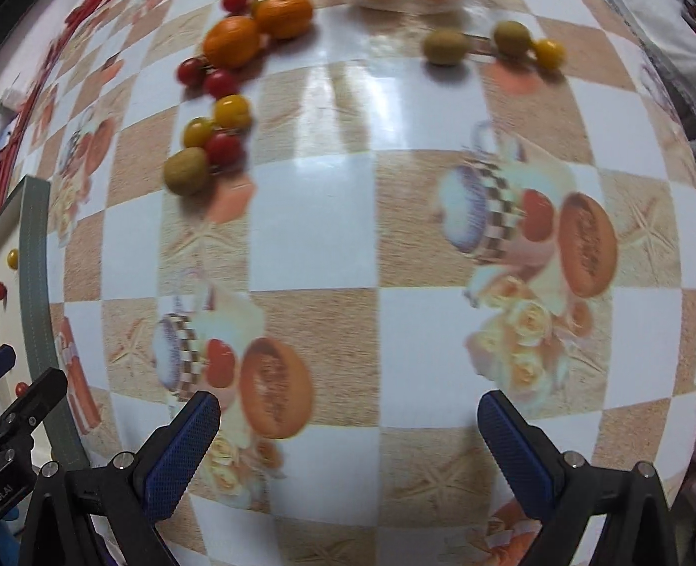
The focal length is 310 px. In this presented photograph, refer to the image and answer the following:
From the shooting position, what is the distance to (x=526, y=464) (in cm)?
6.4

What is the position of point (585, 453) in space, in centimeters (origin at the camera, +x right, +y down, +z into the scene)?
(13.3, 9.1, 11.3)

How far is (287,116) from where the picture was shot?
149mm

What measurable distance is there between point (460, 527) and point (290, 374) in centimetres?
13.0

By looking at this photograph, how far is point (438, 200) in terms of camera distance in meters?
0.14

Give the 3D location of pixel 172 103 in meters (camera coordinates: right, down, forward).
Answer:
(-0.122, -0.128, 0.164)

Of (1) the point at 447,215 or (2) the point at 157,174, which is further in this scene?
(2) the point at 157,174

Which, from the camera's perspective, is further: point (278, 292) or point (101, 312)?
point (101, 312)

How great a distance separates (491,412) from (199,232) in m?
0.16

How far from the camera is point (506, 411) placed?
0.09m

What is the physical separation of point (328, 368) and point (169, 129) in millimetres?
182

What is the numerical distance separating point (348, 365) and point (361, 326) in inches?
0.75

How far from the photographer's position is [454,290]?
0.433 ft

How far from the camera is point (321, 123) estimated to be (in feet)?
0.48

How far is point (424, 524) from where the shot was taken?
0.13m

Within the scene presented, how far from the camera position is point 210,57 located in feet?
0.45

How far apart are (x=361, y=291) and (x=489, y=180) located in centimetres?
8.2

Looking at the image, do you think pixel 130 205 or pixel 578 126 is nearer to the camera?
pixel 578 126

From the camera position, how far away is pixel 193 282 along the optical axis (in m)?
0.15

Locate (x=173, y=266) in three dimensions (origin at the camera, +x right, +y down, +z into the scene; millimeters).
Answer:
(-99, -11, 155)

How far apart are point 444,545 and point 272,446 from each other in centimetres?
11.8
